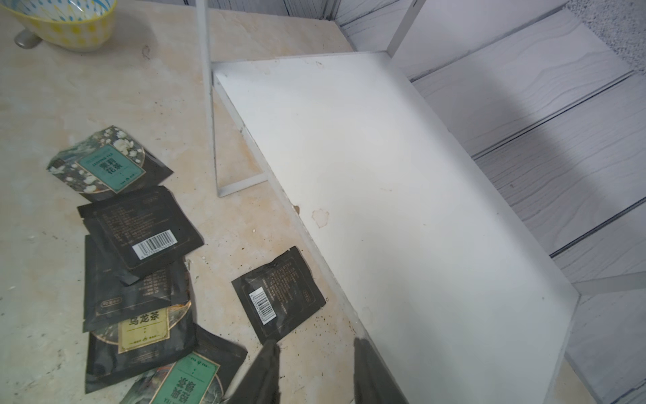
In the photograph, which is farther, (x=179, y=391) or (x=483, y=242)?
(x=179, y=391)

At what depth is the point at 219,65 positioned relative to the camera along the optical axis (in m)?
0.149

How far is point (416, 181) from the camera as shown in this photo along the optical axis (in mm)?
177

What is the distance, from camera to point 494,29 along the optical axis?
366 mm

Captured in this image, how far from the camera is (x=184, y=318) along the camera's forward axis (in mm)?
222

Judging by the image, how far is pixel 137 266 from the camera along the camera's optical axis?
222 mm

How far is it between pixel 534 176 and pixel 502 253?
30.4 cm

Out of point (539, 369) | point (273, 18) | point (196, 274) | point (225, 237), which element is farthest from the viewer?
point (273, 18)

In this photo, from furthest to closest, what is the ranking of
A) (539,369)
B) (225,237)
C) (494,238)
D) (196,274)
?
(225,237), (196,274), (494,238), (539,369)

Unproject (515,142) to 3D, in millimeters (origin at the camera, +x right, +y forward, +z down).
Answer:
(333, 381, -114)

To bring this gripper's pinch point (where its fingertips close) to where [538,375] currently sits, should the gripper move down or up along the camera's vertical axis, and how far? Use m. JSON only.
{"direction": "down", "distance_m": 0.044}

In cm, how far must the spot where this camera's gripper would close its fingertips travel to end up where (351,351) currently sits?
20.1

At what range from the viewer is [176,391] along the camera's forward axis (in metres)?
0.198

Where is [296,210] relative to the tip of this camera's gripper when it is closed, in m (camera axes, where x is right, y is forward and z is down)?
(-0.014, 0.036, -0.053)

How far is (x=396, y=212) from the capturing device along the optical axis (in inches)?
6.18

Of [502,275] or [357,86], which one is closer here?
[502,275]

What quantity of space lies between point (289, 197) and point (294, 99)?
0.076 meters

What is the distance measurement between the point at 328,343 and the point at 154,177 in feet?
0.908

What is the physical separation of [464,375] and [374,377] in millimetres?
92

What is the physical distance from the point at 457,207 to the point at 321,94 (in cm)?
13.7

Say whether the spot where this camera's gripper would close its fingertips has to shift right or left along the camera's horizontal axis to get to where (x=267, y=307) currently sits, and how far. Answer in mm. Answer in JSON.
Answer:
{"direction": "left", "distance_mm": 58}

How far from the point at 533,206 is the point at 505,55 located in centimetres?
23.6

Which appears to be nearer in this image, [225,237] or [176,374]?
[176,374]

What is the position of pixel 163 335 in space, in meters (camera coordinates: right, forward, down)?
(-0.145, 0.211, 0.105)

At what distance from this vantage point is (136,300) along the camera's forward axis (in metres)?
0.214

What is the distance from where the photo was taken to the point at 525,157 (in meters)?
0.376

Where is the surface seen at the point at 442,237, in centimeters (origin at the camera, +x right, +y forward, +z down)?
(8.9, 16.2, 1.5)
